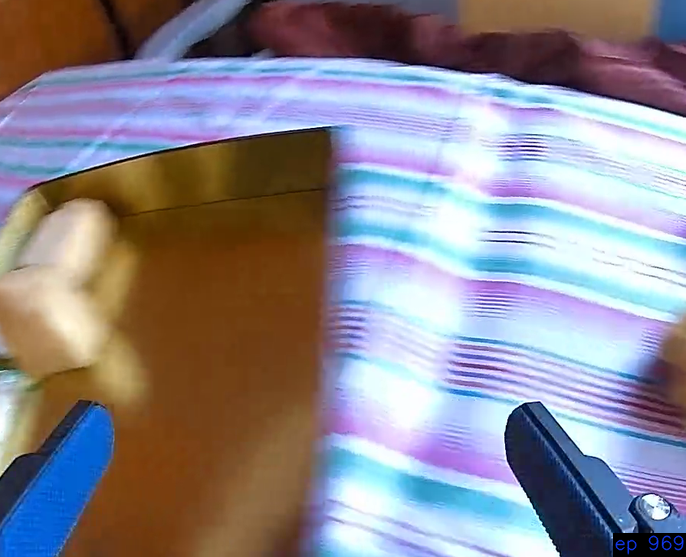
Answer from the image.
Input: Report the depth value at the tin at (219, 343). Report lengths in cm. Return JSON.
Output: {"value_cm": 26.3}
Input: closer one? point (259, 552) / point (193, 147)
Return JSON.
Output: {"value": "point (259, 552)"}
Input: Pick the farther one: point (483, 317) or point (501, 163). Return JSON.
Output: {"value": "point (501, 163)"}
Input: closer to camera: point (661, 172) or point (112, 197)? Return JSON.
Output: {"value": "point (661, 172)"}
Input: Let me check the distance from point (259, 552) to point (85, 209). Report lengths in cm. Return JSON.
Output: {"value_cm": 26.7}
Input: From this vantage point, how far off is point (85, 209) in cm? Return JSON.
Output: {"value_cm": 31.2}
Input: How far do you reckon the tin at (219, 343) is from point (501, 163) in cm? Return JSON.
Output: {"value_cm": 22.8}
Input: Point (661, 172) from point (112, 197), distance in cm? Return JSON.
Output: {"value_cm": 42.4}
